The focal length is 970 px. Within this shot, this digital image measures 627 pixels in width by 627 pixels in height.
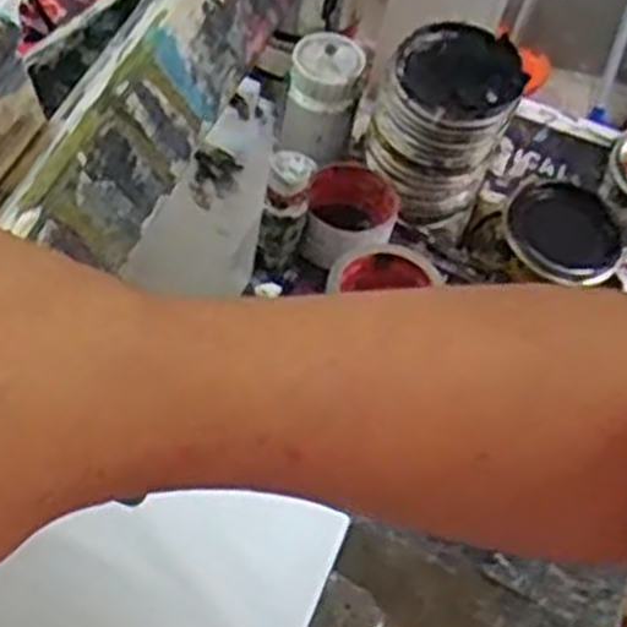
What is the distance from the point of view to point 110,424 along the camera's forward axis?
224mm

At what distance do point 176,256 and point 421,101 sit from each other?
23.3cm

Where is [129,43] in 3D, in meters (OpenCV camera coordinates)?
(-0.062, -0.089, 0.329)

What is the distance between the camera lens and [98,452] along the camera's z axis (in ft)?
0.729

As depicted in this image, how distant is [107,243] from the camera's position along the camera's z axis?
29.3 centimetres

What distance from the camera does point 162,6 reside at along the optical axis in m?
0.335

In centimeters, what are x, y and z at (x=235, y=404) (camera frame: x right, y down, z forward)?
(-2.0, 2.3, 24.3)

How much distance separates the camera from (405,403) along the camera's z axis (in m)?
0.281

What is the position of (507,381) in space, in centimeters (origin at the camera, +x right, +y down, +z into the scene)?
(5.8, 2.1, 30.0)

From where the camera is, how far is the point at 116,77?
0.309 metres

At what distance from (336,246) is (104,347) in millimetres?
600

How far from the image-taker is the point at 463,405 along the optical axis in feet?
0.959

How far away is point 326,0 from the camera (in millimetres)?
858

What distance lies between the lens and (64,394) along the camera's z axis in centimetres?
21.8
